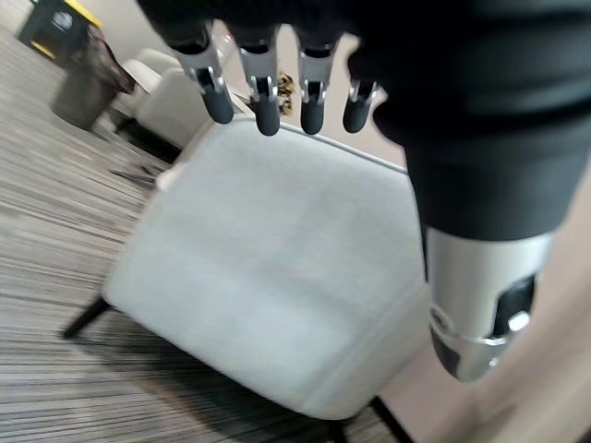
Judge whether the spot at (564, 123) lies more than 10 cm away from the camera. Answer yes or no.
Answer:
No
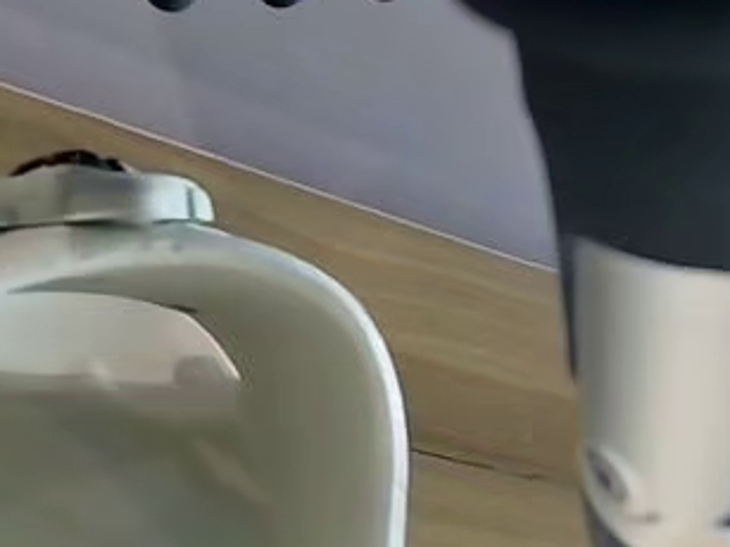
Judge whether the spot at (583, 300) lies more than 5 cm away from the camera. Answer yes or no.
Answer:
Yes
